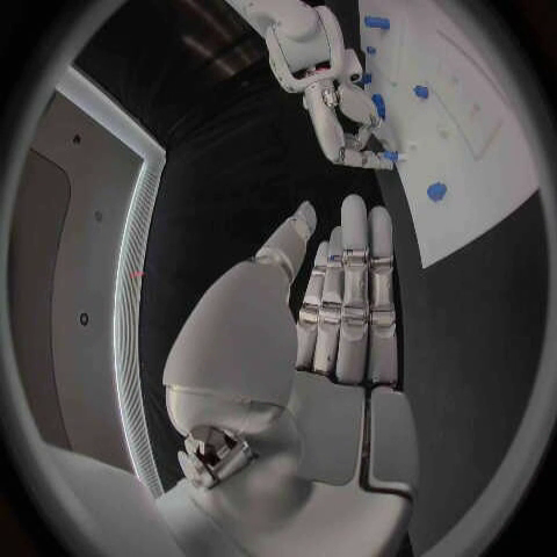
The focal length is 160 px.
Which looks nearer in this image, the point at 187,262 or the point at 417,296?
the point at 417,296

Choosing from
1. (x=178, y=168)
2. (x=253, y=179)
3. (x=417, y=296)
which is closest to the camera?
(x=417, y=296)

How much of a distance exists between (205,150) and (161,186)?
24.43 inches

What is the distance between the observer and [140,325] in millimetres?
1016

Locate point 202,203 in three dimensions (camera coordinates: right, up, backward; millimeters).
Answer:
(-527, 404, -947)

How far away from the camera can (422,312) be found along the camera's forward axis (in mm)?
224

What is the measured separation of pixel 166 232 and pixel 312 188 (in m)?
1.105

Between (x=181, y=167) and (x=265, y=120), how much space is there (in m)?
0.835

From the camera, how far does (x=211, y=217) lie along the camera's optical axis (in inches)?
35.15

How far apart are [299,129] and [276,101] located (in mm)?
384

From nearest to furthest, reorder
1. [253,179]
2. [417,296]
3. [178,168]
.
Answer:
[417,296] < [253,179] < [178,168]

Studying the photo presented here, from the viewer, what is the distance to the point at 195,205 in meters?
0.969

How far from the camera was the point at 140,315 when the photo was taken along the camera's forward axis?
1031 mm

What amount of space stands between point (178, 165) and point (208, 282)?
1133mm

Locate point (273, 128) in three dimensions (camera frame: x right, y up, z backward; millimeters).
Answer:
(-54, 793, -870)

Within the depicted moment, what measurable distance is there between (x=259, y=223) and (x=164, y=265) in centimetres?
79.5

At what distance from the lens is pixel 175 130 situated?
1162 millimetres

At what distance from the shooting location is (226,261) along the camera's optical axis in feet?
2.617

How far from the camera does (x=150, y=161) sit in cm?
117.9

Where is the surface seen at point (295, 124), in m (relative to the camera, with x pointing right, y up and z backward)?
(0.086, 0.773, -0.819)

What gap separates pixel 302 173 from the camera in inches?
29.33

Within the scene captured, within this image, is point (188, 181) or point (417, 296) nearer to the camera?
point (417, 296)

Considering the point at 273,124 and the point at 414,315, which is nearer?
the point at 414,315
